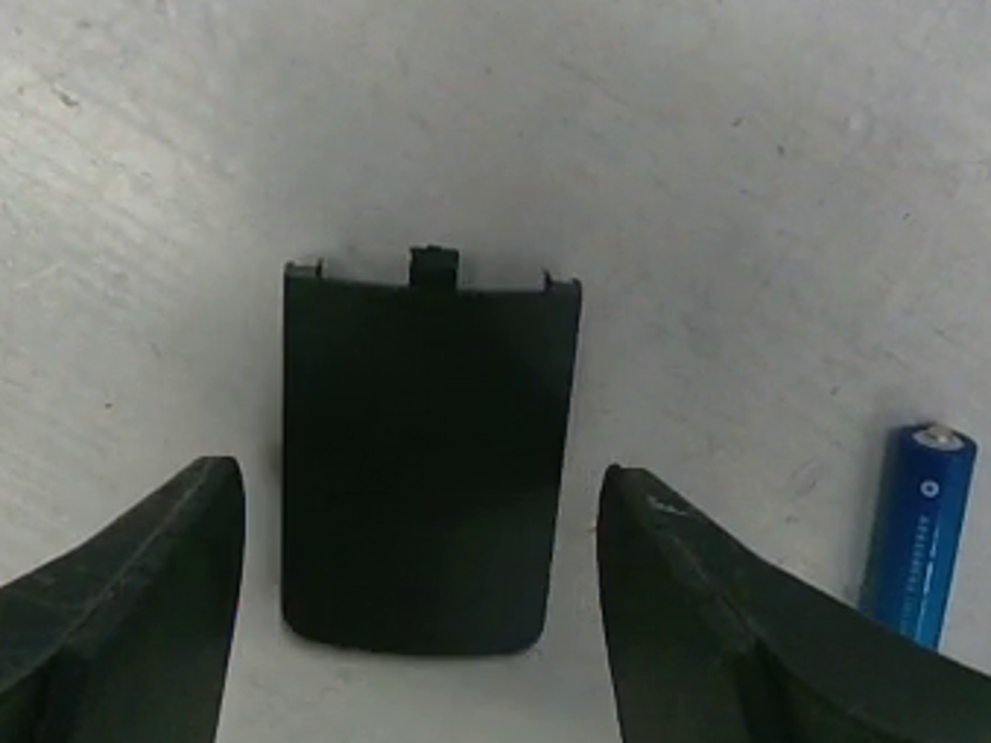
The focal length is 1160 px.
Please report the distance between the fingertips and the black battery cover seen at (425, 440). Report lengths in millimetres. Leave out the unit.
16

